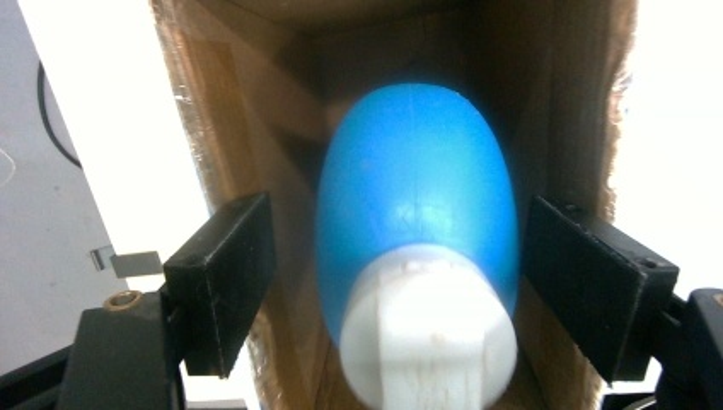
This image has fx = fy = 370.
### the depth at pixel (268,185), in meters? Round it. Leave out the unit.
0.11

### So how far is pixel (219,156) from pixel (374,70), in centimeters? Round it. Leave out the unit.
16

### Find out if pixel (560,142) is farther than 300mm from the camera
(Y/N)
N.

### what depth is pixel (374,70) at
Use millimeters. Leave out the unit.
229

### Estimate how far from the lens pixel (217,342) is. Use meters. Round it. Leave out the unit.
0.07

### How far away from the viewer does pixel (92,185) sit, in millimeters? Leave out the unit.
293

